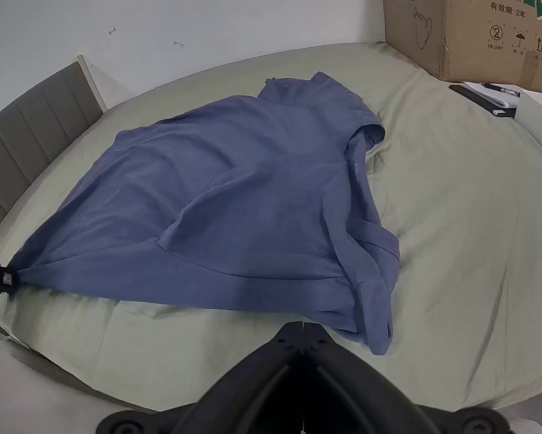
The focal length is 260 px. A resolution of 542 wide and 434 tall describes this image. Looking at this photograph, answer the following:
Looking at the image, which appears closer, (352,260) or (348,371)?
(348,371)

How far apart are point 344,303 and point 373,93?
43.7 centimetres

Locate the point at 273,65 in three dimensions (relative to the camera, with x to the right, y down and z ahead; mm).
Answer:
(-3, -515, 773)

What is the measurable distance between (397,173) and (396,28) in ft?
2.69

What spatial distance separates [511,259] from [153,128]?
660 mm

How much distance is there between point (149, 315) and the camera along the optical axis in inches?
8.43

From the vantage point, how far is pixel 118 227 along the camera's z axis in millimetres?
300

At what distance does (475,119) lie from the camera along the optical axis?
31.6cm

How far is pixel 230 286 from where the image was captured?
8.04 inches

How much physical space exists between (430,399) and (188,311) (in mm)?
202

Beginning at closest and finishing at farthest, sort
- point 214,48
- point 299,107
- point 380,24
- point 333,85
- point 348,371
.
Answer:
point 348,371
point 299,107
point 333,85
point 380,24
point 214,48

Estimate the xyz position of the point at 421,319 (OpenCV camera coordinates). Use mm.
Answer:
(111, 78, 159)

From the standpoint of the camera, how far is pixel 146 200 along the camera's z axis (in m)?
0.32

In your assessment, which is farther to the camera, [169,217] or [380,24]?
[380,24]

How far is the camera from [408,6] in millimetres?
524

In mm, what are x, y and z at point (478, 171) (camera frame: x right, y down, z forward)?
(251, -57, 239)

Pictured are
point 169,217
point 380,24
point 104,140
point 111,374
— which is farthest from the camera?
point 380,24

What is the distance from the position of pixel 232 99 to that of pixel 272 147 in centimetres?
19.7

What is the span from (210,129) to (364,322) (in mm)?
398

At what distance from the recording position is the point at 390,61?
0.60m

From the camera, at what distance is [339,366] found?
6.9 cm

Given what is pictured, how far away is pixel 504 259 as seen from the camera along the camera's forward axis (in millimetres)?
161

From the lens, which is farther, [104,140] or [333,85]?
[104,140]
